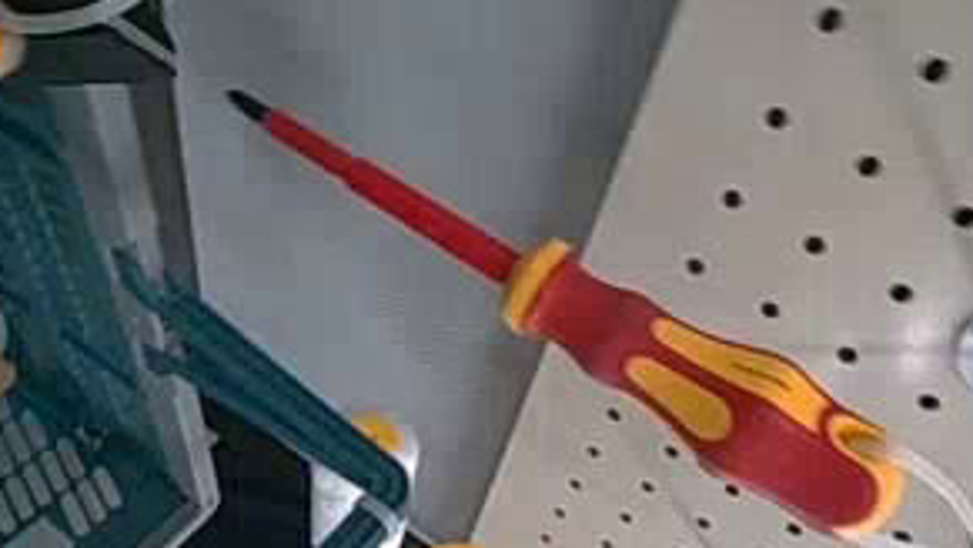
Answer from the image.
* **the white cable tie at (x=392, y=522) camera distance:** 23.3cm
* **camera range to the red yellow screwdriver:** 15.6cm
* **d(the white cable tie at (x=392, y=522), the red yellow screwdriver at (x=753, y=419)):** 12.7cm
